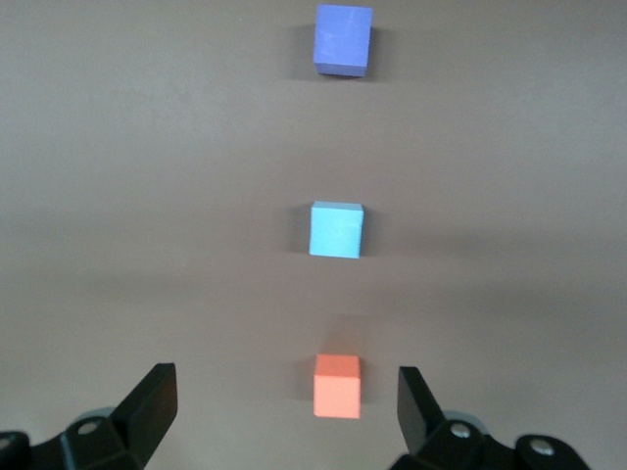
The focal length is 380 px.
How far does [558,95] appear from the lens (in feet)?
1.542

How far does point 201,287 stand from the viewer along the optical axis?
1.836 feet

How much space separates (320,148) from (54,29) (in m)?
0.381

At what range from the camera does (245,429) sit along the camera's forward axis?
2.007 ft

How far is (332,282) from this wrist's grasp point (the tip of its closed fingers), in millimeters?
383

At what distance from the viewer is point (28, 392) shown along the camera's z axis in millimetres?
623

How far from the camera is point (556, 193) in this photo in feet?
1.628

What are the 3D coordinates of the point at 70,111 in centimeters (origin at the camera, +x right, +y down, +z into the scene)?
(-33.7, -17.2, 51.4)

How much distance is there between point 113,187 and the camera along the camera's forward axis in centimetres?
53.4

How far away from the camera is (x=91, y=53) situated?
49.6 centimetres

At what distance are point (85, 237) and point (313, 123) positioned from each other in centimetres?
37.1

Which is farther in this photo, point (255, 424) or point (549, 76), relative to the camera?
point (255, 424)

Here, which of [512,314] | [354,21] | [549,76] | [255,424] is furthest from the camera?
[255,424]

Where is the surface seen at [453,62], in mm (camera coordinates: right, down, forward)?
(171, -218, 470)

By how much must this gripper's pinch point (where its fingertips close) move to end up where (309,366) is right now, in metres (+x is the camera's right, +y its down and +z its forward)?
(0.000, 0.139, 0.414)

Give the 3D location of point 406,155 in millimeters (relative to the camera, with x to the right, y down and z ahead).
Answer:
(118, -107, 499)

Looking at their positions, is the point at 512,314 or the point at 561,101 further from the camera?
the point at 512,314

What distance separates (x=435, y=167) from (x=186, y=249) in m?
0.365

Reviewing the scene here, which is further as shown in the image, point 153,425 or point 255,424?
point 255,424

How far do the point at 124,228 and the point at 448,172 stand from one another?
0.460 metres

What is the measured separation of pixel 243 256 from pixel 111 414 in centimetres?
43.1

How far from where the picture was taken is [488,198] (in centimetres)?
50.4

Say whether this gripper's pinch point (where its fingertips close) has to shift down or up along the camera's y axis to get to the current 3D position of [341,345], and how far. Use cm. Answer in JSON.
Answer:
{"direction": "down", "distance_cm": 10.3}

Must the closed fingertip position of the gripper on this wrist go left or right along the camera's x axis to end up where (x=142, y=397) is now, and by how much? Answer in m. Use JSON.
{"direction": "left", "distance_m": 0.046}

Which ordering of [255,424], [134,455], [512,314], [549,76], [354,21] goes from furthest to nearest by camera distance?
[255,424], [512,314], [549,76], [354,21], [134,455]

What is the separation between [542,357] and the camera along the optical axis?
54.9 cm

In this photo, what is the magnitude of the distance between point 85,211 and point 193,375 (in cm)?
29.6
